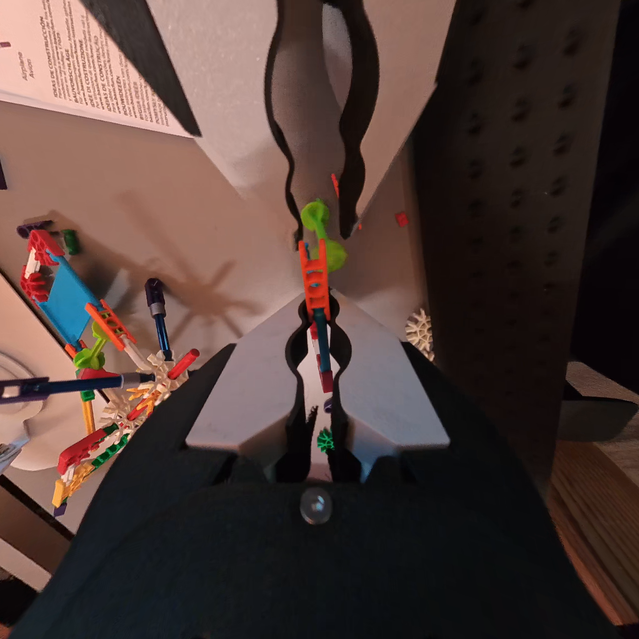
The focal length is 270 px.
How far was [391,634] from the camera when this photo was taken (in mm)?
36

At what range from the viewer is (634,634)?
32.6 centimetres

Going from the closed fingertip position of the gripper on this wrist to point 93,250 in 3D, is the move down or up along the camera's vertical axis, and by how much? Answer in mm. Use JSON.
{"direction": "up", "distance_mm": 35}

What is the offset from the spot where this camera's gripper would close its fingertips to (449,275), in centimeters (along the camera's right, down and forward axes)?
(8.8, -1.4, 2.9)

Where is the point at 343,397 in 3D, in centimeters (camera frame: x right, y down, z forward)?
(0.7, 2.2, 7.5)

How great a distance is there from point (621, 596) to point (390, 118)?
69.7 centimetres

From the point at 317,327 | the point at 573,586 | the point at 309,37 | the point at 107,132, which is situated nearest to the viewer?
the point at 573,586

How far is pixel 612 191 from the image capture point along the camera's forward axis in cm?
20.8

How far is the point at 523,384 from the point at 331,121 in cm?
23.8

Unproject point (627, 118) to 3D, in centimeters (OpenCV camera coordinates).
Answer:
(23.2, -15.1, 20.2)

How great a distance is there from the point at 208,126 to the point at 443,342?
19.7cm

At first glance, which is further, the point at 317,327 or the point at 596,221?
the point at 596,221

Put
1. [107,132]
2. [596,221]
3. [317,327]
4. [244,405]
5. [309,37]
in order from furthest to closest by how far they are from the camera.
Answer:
[596,221] → [107,132] → [309,37] → [317,327] → [244,405]

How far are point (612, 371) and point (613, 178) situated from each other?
189 mm

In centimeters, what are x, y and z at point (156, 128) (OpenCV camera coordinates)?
(-9.4, -11.0, 15.4)

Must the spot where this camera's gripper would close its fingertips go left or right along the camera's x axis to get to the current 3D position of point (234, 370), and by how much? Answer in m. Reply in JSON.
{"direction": "left", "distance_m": 0.027}

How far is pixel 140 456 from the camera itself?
0.061 metres

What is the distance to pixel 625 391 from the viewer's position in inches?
47.22

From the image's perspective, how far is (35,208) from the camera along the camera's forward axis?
186 millimetres

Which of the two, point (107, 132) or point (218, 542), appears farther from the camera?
point (107, 132)

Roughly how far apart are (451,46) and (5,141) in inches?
10.46

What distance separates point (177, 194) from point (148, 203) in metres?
0.022

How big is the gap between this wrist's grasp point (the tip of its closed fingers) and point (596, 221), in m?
0.246

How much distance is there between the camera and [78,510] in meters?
0.343

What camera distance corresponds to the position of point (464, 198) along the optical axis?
0.158 m

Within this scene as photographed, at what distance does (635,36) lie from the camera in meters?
0.206

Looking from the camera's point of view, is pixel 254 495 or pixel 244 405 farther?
pixel 244 405
